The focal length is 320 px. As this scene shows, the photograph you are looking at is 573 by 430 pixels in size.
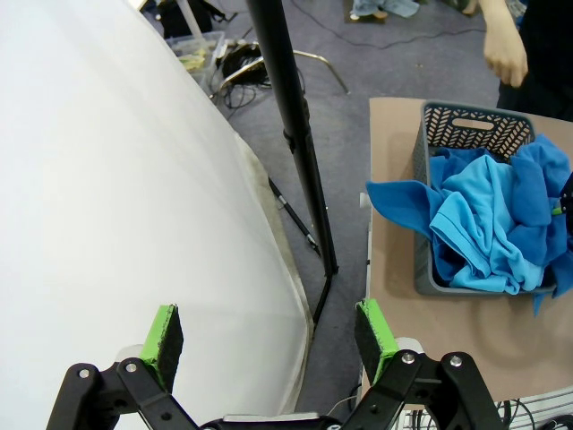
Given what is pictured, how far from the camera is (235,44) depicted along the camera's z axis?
1964 mm

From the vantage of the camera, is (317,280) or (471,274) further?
(317,280)

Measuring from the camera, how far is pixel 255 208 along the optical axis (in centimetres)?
131.1

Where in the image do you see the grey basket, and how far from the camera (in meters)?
[466, 125], 0.513 meters

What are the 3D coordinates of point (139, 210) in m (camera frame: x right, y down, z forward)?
(-0.176, -0.008, 0.367)

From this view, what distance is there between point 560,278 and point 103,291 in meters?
0.56

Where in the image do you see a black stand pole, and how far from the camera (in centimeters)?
(291,134), 34.2 centimeters

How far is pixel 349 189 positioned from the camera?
5.002 feet

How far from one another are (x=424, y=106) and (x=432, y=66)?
1582mm

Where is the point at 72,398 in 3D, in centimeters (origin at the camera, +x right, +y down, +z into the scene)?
(-6.3, 5.4, 7.1)

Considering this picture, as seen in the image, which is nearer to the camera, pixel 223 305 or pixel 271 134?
pixel 223 305

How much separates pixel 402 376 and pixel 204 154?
32.84 inches

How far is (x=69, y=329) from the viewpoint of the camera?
207 mm

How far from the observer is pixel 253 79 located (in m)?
1.85

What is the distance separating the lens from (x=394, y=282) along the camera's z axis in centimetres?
51.3

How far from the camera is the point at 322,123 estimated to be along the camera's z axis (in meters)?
1.67

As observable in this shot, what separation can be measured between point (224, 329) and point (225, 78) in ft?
5.72

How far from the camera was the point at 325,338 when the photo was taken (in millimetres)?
1313

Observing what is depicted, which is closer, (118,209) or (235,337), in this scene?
(118,209)
